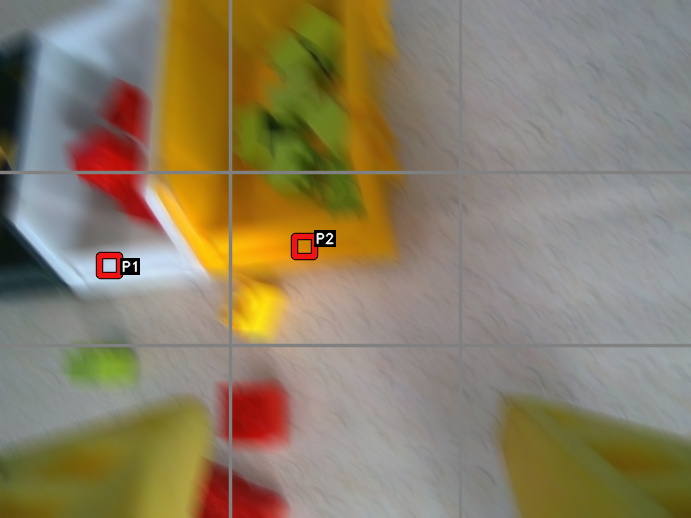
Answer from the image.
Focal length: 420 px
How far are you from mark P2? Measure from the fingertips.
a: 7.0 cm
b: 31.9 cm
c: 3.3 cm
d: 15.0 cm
d
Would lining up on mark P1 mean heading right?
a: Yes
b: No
b
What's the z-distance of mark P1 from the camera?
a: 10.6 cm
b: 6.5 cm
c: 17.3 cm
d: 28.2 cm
d
